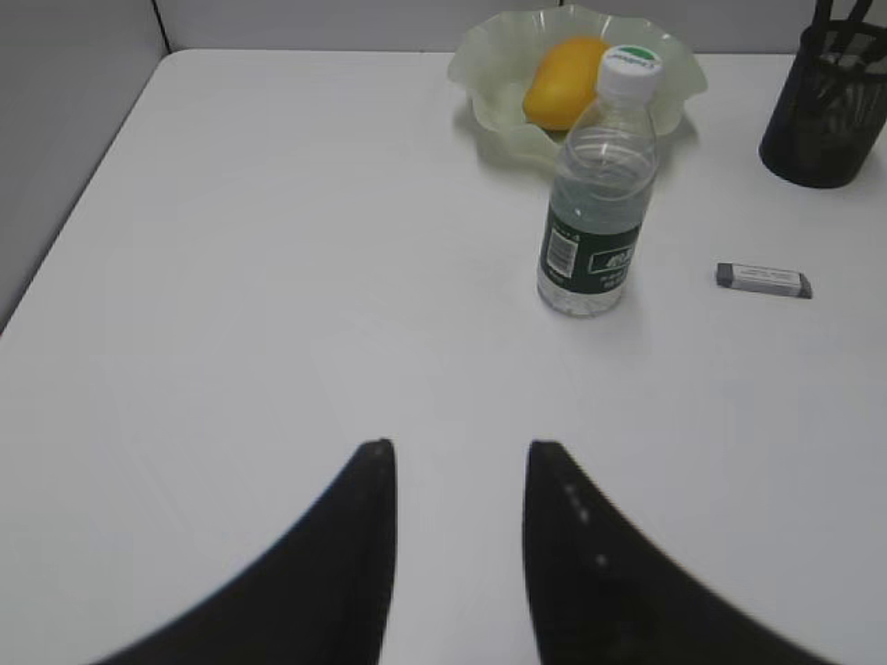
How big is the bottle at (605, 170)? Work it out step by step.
Actual size ≈ 17.1 cm
Edge pixels: (573, 315), (633, 46)
Size in the image = √((633 − 573)² + (315 − 46)²) = 276 px
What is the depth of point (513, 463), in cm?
38.5
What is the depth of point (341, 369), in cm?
42.9
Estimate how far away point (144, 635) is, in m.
0.325
